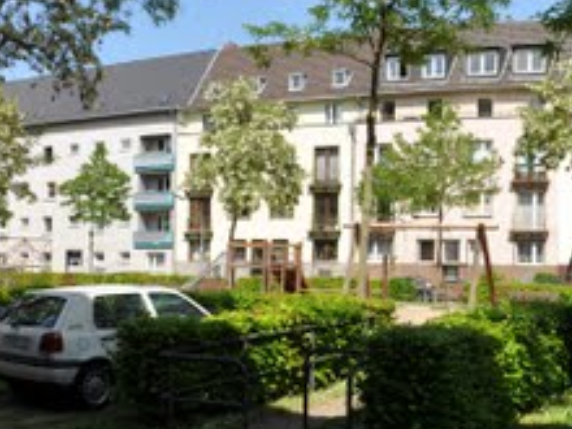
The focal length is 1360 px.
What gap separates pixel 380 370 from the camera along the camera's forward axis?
1186cm

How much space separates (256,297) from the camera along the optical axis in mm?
22722

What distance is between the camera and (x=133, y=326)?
45.2ft

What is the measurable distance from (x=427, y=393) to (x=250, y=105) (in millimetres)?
51682

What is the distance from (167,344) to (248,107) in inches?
1956

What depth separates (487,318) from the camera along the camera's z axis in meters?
14.4

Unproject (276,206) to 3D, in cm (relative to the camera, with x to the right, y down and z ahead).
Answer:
(-34, -37, 6285)

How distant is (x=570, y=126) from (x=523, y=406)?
113 ft

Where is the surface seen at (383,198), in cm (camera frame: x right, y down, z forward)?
(451, -71, 6149)

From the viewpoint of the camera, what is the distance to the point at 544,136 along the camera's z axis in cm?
5100

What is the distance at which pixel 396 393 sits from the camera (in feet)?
38.6

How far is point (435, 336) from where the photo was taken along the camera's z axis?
39.3 feet

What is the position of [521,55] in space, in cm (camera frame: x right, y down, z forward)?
(1190, -798, 6753)

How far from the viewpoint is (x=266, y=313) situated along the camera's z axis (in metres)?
15.8

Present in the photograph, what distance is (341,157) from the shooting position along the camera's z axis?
239 feet
